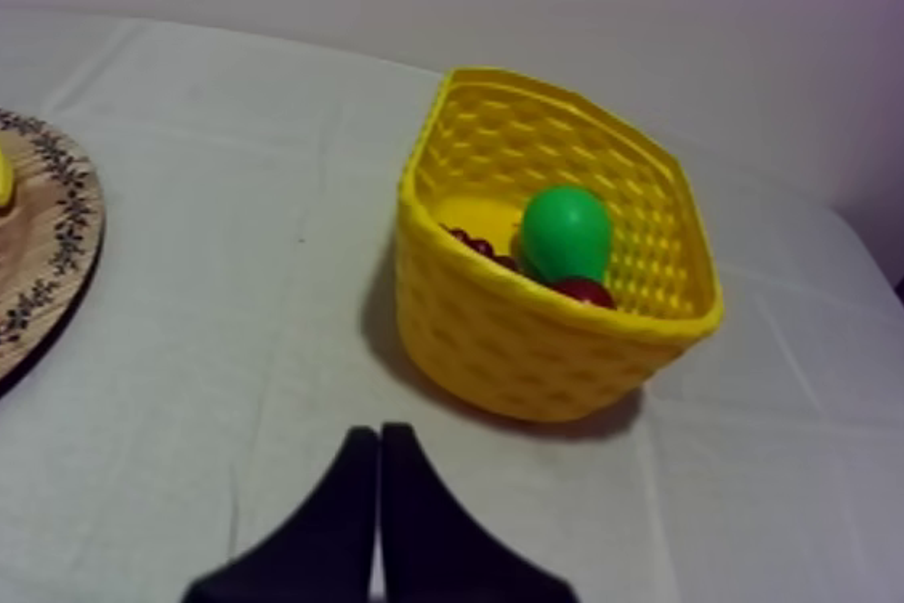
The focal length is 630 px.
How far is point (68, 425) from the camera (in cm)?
26.3
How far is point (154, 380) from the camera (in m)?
0.295
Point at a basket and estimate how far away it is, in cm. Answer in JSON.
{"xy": [534, 355], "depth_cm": 28.2}
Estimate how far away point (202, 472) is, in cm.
27.0
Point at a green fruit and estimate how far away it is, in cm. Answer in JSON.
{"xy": [568, 223], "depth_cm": 38.6}
